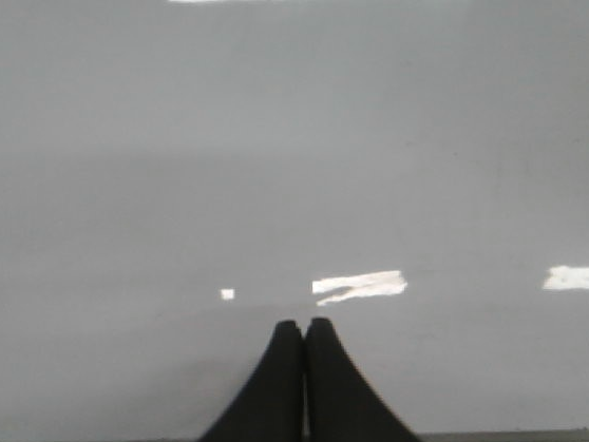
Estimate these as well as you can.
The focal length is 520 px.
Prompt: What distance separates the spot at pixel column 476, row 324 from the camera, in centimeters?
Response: Roughly 15.1 centimeters.

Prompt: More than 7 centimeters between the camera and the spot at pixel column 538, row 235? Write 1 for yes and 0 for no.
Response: 1

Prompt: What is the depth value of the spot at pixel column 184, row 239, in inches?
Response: Roughly 5.9 inches.

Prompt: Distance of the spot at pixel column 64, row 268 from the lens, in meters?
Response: Roughly 0.147 meters.

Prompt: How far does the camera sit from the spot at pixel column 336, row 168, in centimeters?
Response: Roughly 15.1 centimeters.

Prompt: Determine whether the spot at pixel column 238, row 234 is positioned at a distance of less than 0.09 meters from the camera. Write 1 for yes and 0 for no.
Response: 0

